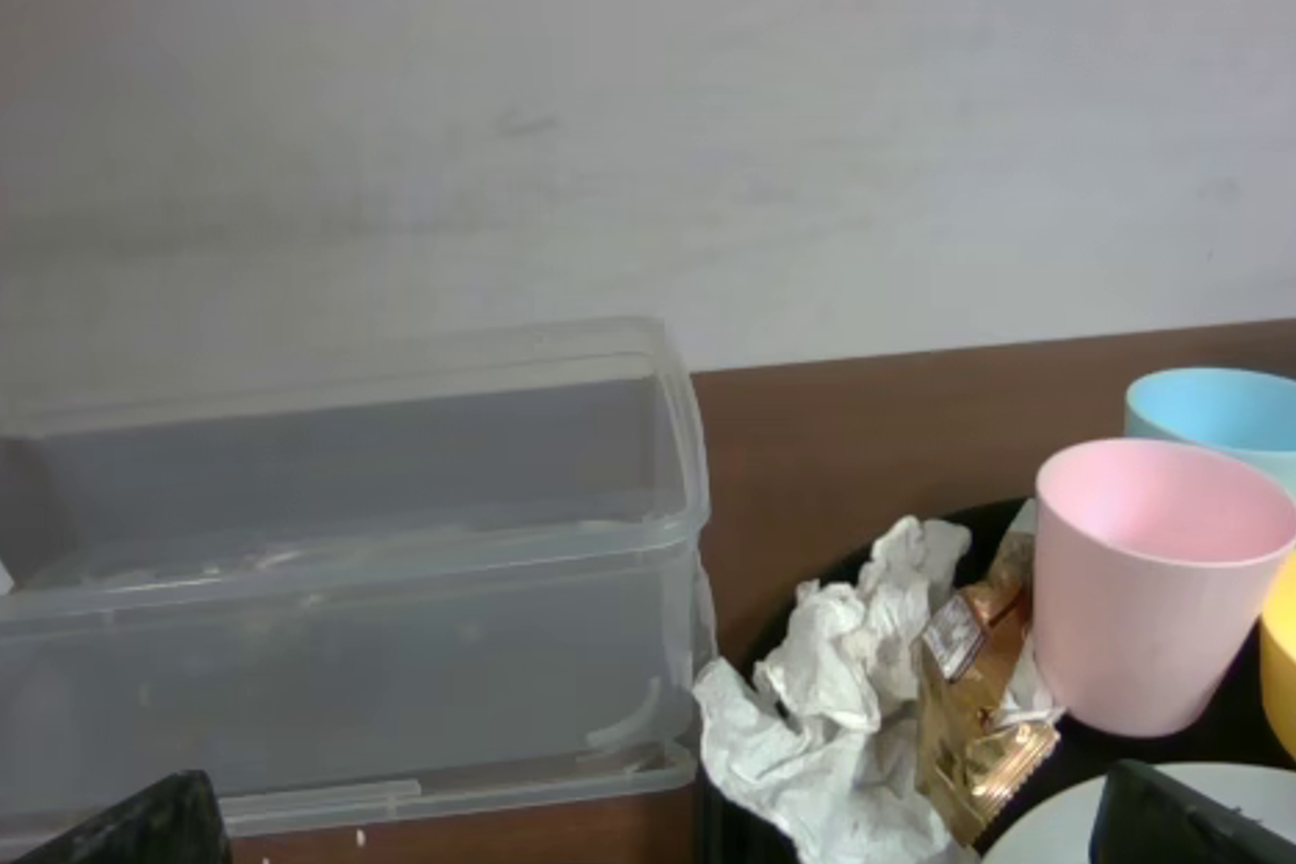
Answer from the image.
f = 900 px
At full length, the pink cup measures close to 0.10 m.
